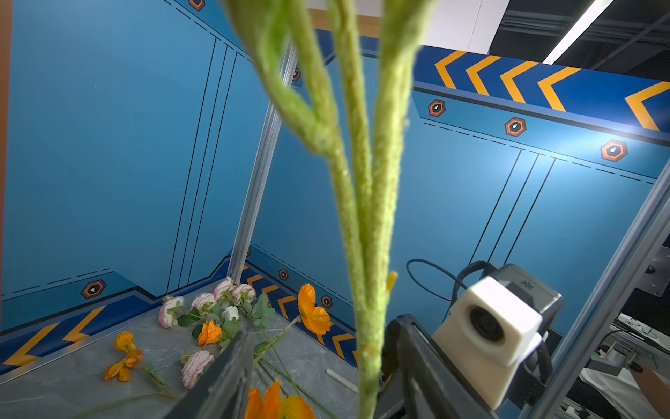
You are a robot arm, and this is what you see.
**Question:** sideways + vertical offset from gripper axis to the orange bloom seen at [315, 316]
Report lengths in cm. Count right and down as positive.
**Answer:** (-1.2, 15.9)

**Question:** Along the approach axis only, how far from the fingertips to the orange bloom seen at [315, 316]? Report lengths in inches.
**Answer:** 5.6

